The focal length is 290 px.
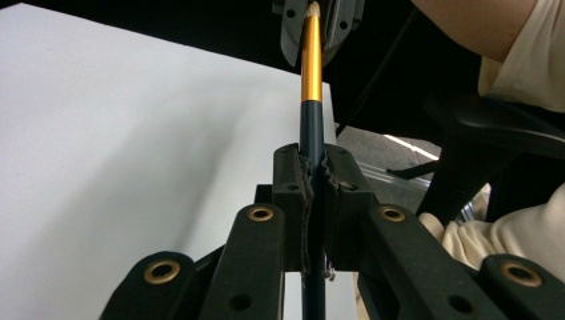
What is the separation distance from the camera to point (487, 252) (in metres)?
0.268

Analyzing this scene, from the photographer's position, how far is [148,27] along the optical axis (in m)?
1.106

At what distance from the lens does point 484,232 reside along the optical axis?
312 millimetres

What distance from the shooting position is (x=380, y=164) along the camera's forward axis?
1452 mm

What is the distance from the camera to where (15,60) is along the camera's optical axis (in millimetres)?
336

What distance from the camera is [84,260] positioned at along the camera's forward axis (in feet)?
0.620

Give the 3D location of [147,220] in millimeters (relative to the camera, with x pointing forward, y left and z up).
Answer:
(223, 105, -46)

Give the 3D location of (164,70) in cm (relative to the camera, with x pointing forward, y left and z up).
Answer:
(40.3, 16.5, 12.7)

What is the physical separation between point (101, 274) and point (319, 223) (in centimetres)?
16.7

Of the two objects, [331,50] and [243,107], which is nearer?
[331,50]

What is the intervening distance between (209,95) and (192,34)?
85.2 cm

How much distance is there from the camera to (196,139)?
0.311m

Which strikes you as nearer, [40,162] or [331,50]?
[331,50]

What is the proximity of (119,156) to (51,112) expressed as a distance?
9.4 centimetres

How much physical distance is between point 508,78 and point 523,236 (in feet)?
0.539

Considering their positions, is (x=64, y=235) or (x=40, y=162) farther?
(x=40, y=162)

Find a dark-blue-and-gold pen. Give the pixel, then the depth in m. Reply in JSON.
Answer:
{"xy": [311, 74], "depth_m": 0.110}

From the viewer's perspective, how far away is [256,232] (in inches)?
2.58

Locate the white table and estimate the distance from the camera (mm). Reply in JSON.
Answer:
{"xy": [120, 166], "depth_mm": 257}
